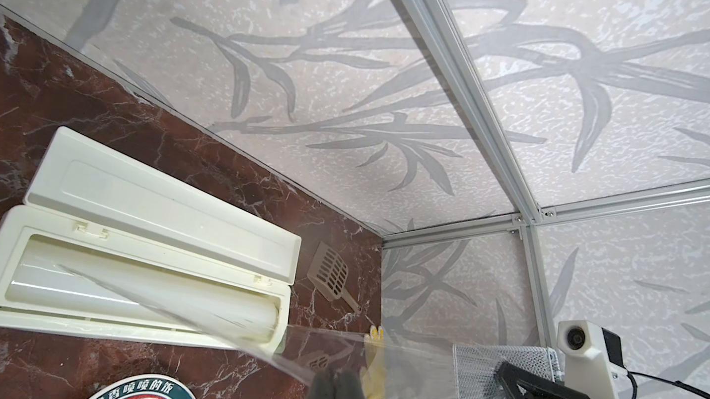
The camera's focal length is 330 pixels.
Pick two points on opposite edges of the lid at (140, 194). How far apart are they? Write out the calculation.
Real size ≈ 33.2 cm
Opposite edges: (40, 163), (300, 243)
Apparent size = sqrt((300 - 40)^2 + (243 - 163)^2) = 272 px
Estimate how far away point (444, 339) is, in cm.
83.4
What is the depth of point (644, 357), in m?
0.61
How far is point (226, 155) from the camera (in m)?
0.57
